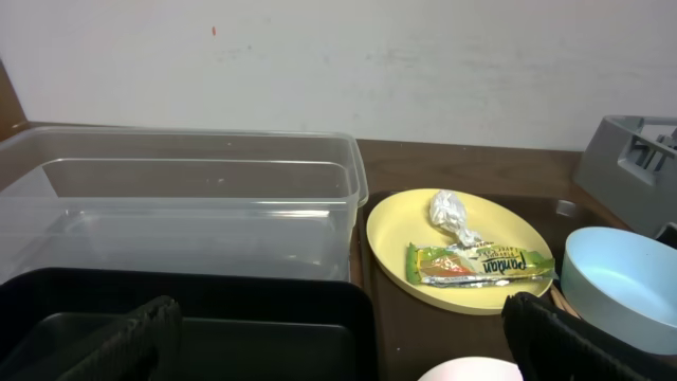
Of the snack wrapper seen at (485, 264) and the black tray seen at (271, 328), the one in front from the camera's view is the black tray.
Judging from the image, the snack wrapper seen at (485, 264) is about 14.0 cm long.
